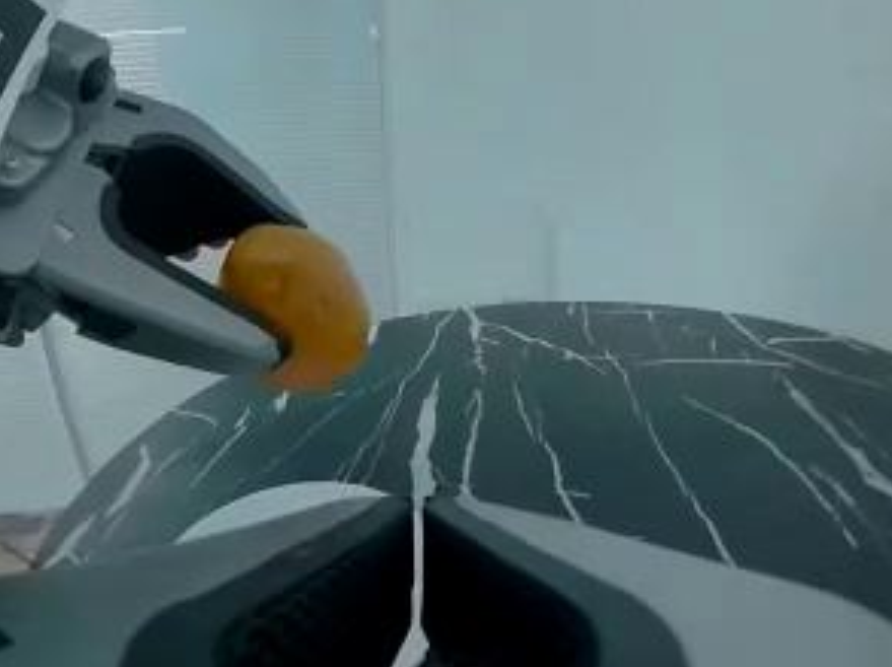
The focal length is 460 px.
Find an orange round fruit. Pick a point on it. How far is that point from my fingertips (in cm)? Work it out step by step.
Where the fingertips would meet: at (397, 488), depth ≈ 10.7 cm
Orange round fruit: at (299, 312), depth ≈ 17.6 cm
Forward = object depth - fingertip depth = 17.6 - 10.7 = 6.9 cm
Right of the fingertips ≈ -4.2 cm
Down from the fingertips ≈ -3.8 cm
Distance = √(forward² + right² + down²) = √(6.9² + (-4.2)² + (-3.8)²) = 8.9 cm
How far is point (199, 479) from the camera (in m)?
0.295
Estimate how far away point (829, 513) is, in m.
0.207
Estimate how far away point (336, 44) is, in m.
1.272
